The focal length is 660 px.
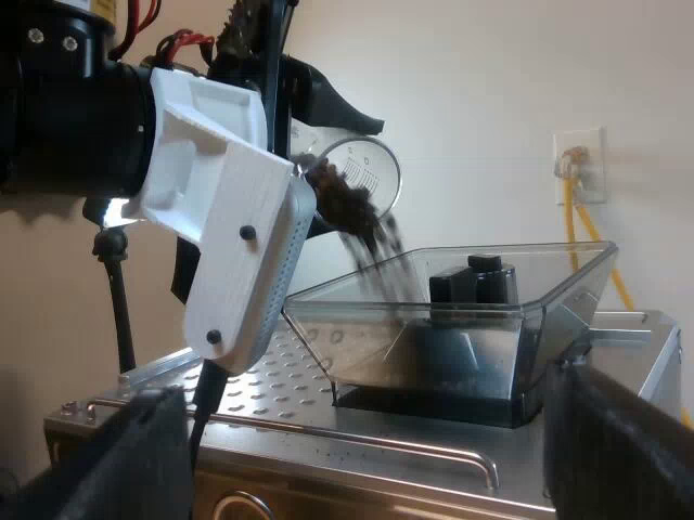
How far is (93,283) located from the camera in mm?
1718

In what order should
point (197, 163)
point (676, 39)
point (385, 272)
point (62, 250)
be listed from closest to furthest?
point (197, 163)
point (385, 272)
point (676, 39)
point (62, 250)

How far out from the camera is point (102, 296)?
1711mm

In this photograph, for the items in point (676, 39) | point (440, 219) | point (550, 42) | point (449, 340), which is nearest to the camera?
point (449, 340)

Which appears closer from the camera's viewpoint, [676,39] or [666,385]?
[666,385]

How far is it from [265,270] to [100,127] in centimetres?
9.3

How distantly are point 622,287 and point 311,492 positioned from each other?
2.861ft

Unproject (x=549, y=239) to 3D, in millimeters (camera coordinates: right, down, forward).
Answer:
(314, -53, 1084)

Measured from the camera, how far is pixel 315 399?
35.4 centimetres

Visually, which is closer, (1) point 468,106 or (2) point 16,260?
(1) point 468,106

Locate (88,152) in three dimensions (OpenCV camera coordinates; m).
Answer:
(-0.108, -0.049, 0.269)

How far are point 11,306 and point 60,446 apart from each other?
177.1 cm

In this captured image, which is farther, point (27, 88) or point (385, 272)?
point (385, 272)

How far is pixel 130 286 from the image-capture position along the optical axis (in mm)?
1608

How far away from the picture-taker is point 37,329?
6.215 ft

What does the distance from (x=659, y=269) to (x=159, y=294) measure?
1070 mm

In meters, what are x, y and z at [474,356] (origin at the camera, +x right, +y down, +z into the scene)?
(0.051, 0.037, 0.290)

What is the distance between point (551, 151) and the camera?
105.8 centimetres

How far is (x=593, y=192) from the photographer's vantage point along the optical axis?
3.409 ft

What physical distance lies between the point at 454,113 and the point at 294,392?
85.4cm

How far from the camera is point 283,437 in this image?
12.06 inches

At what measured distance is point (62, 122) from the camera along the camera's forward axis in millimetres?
261

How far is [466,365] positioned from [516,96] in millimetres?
867
